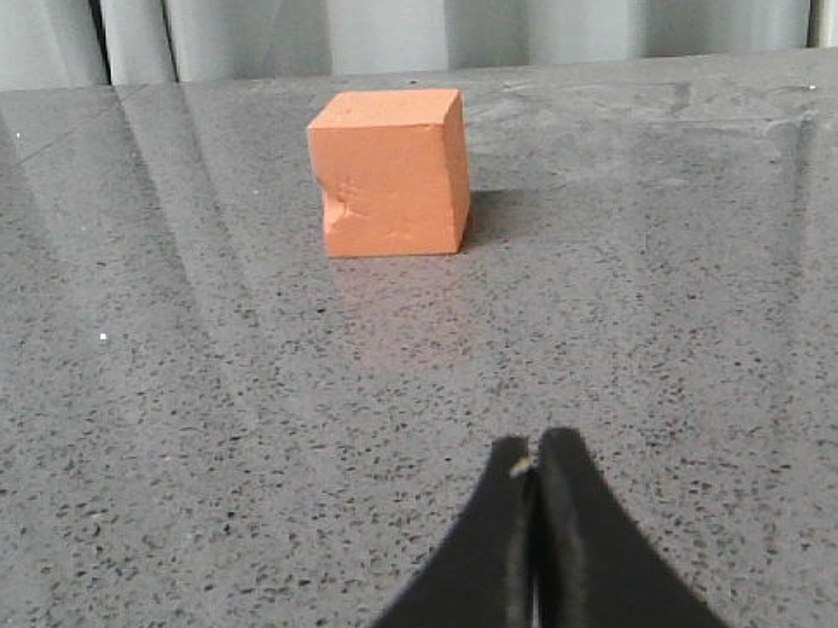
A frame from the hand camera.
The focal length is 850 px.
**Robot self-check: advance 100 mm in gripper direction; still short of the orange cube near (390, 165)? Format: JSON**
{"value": true}

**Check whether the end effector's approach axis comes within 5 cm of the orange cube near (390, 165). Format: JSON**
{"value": false}

